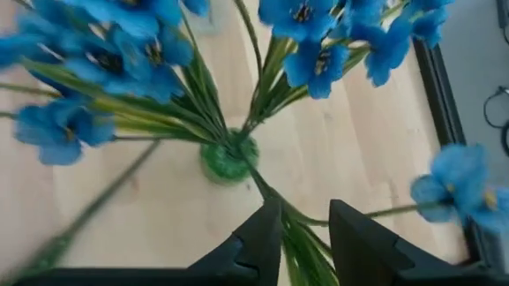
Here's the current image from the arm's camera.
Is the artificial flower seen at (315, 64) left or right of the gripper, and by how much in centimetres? right 0.7
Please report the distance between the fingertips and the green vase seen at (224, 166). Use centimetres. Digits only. 21.2
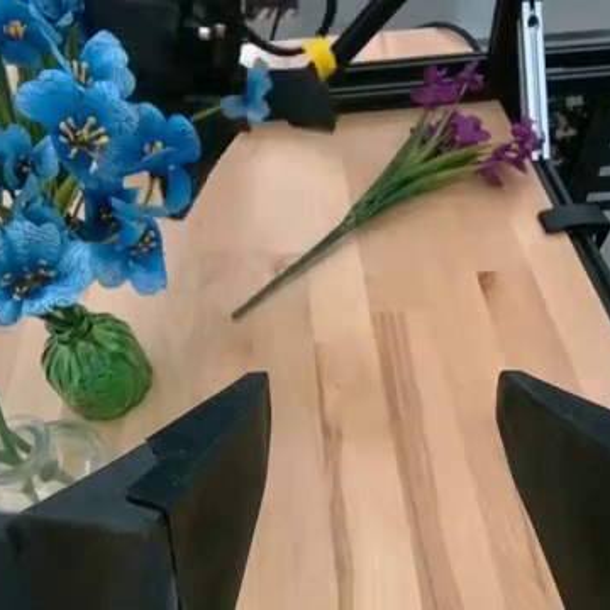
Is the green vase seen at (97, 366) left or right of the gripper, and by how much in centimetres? left 16.8
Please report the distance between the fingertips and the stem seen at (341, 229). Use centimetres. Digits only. 39.4
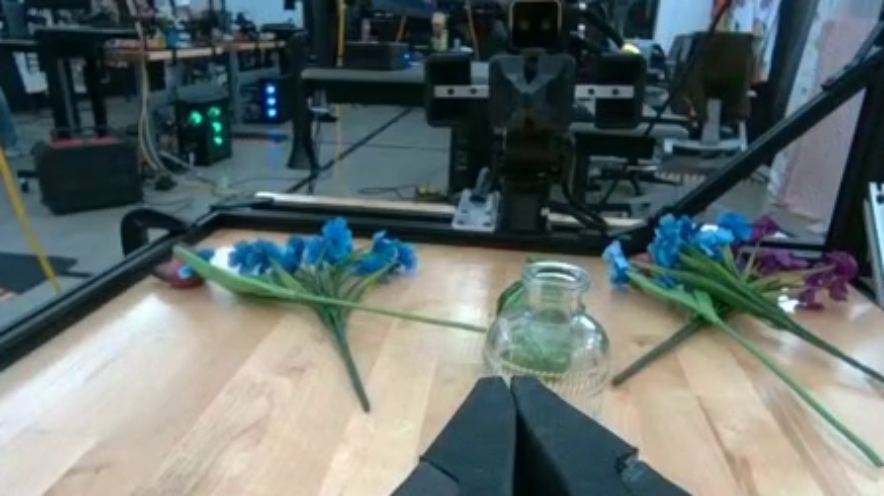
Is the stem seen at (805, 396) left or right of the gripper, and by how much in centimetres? right 24.1
